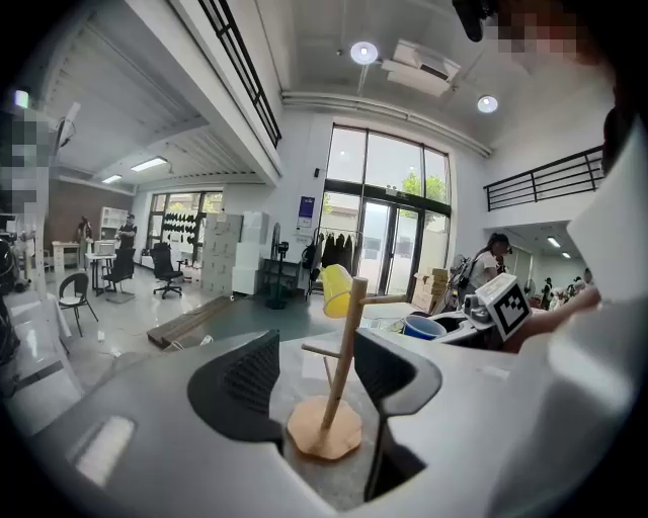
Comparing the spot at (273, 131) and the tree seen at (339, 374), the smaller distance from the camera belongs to the tree seen at (339, 374).
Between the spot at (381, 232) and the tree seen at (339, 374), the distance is 3.75 meters.
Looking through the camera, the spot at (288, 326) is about 1.94 meters away.
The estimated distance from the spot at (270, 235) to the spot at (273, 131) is 2.38 meters.
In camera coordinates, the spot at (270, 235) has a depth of 3.25 meters.
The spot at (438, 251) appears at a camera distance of 3.47 meters.
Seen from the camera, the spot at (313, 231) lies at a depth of 3.26 meters.
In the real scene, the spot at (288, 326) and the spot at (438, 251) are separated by 4.09 meters, point to point.
